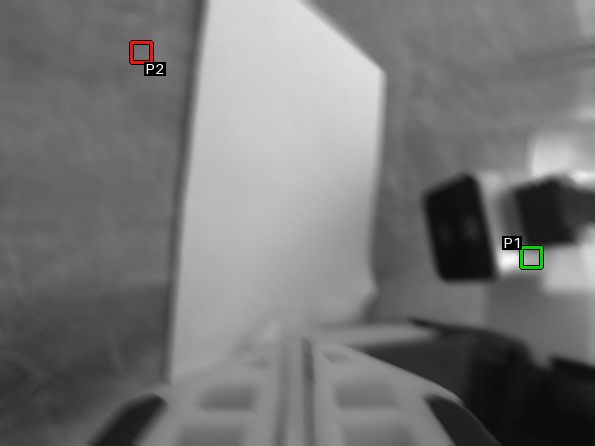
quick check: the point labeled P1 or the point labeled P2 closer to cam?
the point labeled P2
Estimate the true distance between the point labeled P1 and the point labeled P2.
0.136 metres
